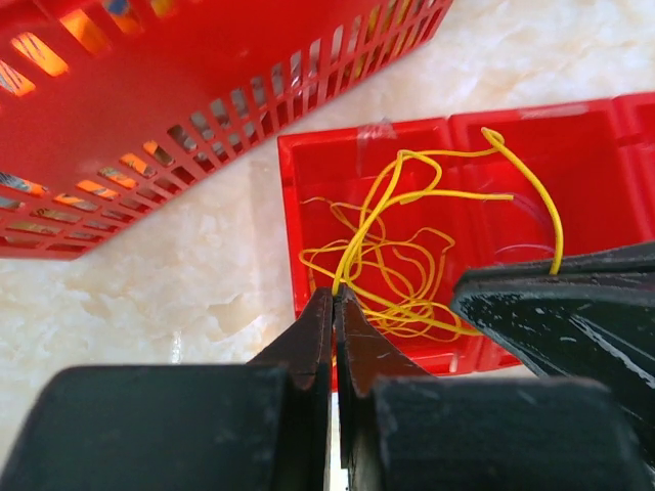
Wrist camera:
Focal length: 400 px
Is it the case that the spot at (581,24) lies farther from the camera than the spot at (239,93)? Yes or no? Yes
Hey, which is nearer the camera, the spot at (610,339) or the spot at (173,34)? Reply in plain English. The spot at (610,339) is in front.
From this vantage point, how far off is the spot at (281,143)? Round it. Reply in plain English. Somewhere near 11 inches.
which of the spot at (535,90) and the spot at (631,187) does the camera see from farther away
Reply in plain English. the spot at (535,90)
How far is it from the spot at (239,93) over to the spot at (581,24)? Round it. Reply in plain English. Somewhere around 14 inches.
